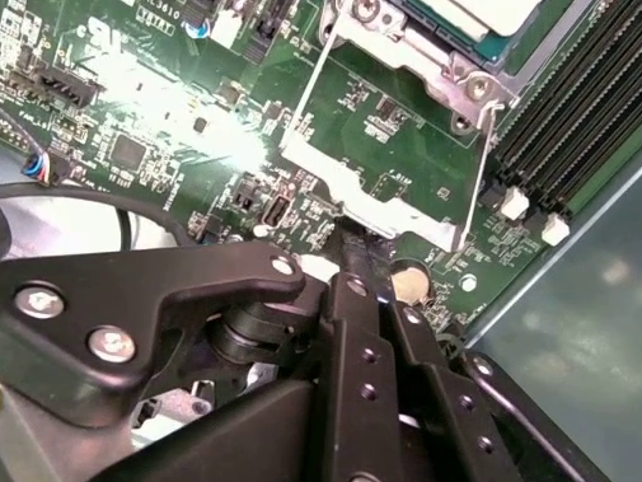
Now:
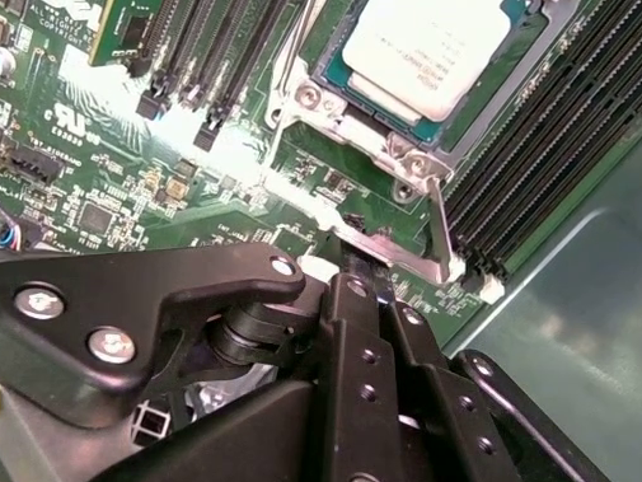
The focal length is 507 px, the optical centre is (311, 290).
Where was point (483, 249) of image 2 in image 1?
[546, 186]
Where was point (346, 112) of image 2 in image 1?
[407, 26]
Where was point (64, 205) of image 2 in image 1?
[94, 137]
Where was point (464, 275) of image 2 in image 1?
[526, 212]
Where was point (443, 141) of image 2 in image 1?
[508, 63]
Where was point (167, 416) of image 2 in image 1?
hidden
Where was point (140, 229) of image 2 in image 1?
[175, 164]
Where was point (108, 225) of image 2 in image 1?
[141, 160]
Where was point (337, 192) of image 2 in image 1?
[390, 122]
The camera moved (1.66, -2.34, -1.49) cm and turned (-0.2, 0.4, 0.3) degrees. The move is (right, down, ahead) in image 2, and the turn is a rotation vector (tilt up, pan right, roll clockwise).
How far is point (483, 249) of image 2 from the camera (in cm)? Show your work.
Match in image 1: (546, 186)
Lens distortion: small
Corrected for the turn = (546, 186) rotated by (0.2, -0.4, -0.3) degrees = (541, 183)
Shift in y = 183 - 249 = -66 px
Pixels from centre = 183 - 290 = -107 px
Depth = (focal length * move down - pixels from centre * move ahead) / shift = (507 * (-2.34) - (-107) * (-1.49)) / (-66) = (-1186.38 - 159.43) / (-66) = -1345.81 / (-66) = 20.4 cm
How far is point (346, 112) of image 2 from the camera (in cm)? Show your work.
Match in image 1: (407, 26)
Lens distortion: small
Corrected for the turn = (407, 26) rotated by (0.2, -0.4, -0.3) degrees = (402, 24)
Shift in y = 24 - 112 = -88 px
Pixels from centre = 24 - 290 = -266 px
Depth = (focal length * move down - pixels from centre * move ahead) / shift = (507 * (-2.34) - (-266) * (-1.49)) / (-88) = (-1186.38 - 396.34) / (-88) = -1582.72 / (-88) = 18.0 cm
